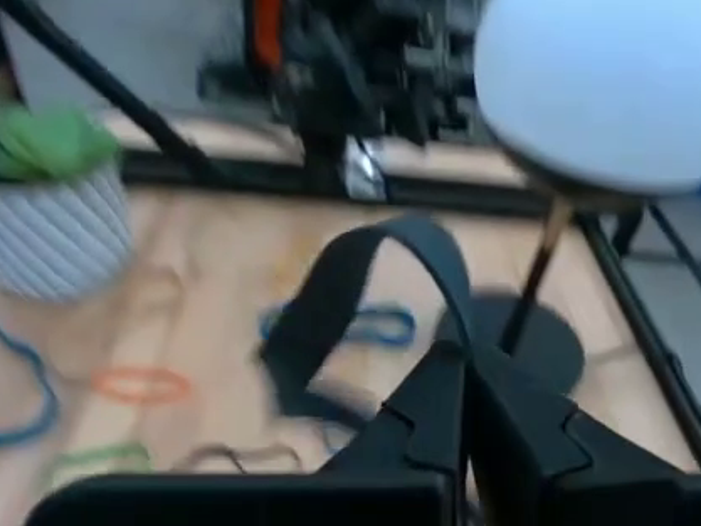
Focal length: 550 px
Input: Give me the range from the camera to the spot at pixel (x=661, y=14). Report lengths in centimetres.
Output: 27.5 centimeters
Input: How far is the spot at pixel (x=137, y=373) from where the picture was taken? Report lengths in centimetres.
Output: 49.2 centimeters
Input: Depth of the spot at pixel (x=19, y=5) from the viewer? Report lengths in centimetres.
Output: 57.9 centimeters
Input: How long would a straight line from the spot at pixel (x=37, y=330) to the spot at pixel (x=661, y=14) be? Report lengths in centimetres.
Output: 54.7 centimeters
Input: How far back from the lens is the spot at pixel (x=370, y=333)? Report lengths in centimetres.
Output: 54.7 centimeters
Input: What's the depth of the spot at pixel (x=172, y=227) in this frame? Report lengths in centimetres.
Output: 65.2 centimeters
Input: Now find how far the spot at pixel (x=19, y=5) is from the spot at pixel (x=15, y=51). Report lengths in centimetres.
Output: 5.8 centimeters
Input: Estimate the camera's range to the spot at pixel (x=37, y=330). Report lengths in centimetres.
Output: 52.2 centimeters
